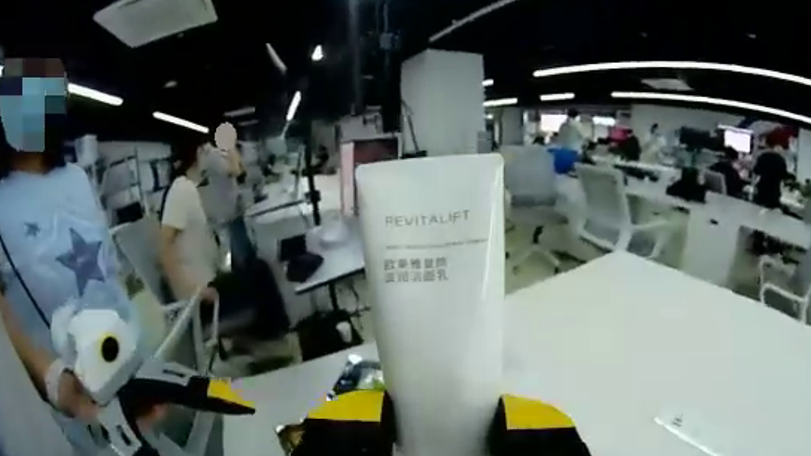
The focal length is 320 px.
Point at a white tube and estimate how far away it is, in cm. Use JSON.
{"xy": [433, 368], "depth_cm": 8.4}
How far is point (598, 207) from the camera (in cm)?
178.9
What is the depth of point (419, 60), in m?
4.127
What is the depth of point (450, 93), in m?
4.298
